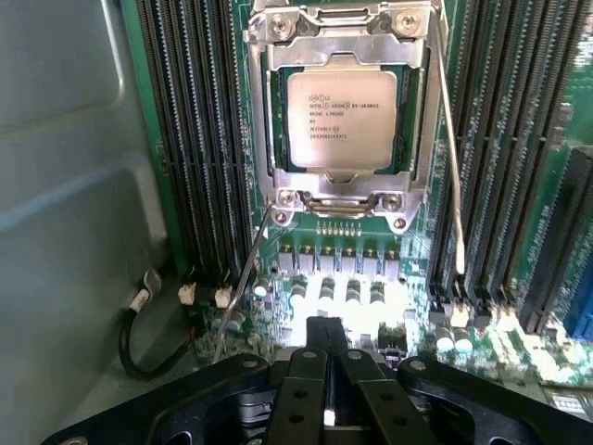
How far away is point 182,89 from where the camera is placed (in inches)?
6.17

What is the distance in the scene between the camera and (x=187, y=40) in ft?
0.481

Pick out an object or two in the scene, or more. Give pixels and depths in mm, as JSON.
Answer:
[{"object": "load plate", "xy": [345, 47], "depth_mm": 135}]

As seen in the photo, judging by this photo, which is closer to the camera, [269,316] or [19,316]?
[19,316]

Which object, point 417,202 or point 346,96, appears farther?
point 417,202

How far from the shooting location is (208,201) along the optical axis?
183 mm

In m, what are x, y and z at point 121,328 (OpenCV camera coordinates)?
(-0.081, 0.048, 0.169)

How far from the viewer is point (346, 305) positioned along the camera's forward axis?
0.635ft

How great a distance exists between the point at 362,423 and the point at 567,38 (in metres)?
0.143

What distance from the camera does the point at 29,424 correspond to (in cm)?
12.3

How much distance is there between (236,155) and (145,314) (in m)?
0.094

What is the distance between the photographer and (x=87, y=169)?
0.141 metres

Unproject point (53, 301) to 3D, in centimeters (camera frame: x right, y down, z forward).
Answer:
(-8.7, 2.7, 13.0)

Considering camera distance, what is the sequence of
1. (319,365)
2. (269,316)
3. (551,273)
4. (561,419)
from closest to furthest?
(561,419) → (319,365) → (551,273) → (269,316)

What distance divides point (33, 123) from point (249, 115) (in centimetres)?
7.9

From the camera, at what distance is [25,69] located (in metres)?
0.112

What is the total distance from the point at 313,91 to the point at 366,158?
35mm

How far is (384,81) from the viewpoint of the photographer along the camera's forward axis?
0.137 m
